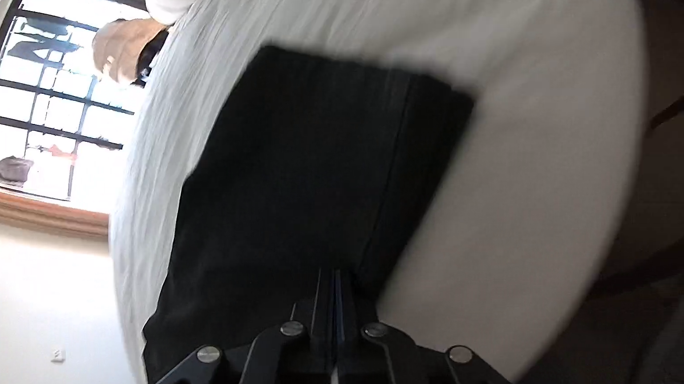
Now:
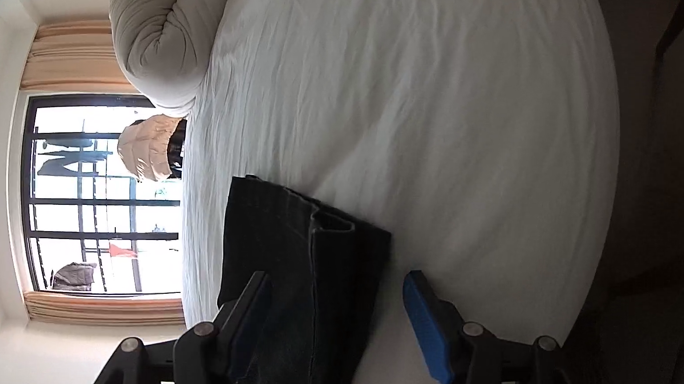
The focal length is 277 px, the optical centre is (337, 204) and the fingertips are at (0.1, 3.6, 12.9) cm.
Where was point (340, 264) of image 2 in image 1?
[434, 113]
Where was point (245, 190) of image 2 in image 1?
[277, 58]
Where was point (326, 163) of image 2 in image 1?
[402, 39]
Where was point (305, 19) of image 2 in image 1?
out of view
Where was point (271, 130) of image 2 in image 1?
[324, 9]
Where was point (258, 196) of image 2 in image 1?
[295, 62]
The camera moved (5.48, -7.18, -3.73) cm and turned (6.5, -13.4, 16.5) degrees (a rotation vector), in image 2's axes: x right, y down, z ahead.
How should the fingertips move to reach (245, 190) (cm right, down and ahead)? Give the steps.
Same point in image 1: (277, 58)
Lens distortion: too large to triangulate
Depth by eye: about 26.1 cm
Right of the camera: about -8.9 cm
Down from the camera: about -1.4 cm
Offset = (right, down, depth) - fingertips = (-8.9, -1.4, 26.1) - (0.1, 3.6, 12.9) = (-9.0, -5.0, 13.2) cm
If I closed now, would that point be between the fingertips? no
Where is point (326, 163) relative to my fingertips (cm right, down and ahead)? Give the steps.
Same point in image 1: (402, 39)
Lens distortion: too large to triangulate
Depth by eye: about 18.1 cm
Right of the camera = (x - centre x) * depth / focal length = (326 - 337) * 18.1 / 277 = -0.7 cm
Down from the camera = (y - centre y) * depth / focal length = (163 - 204) * 18.1 / 277 = -2.7 cm
Offset = (right, down, depth) - fingertips = (-0.7, -2.7, 18.1) - (0.1, 3.6, 12.9) = (-0.8, -6.3, 5.2) cm
If I closed now, would that point be between the fingertips? no
